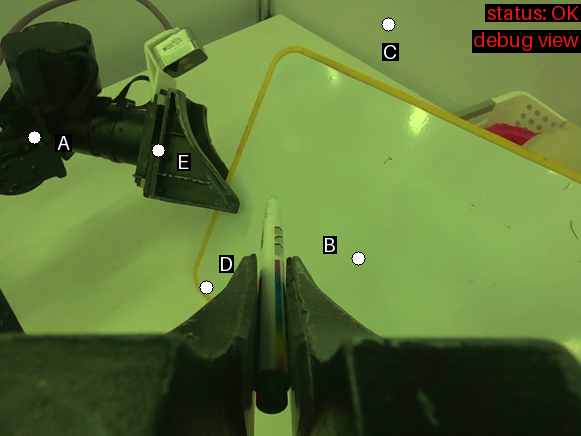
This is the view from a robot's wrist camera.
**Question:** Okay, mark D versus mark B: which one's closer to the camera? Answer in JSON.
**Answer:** {"estimate": "mark B"}

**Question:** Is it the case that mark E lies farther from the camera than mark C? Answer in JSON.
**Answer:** {"estimate": false}

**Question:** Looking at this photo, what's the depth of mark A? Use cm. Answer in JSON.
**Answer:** {"estimate_cm": 33.4}

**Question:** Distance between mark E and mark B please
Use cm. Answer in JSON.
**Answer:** {"estimate_cm": 19.8}

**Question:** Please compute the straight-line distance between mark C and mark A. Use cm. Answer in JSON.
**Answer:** {"estimate_cm": 60.7}

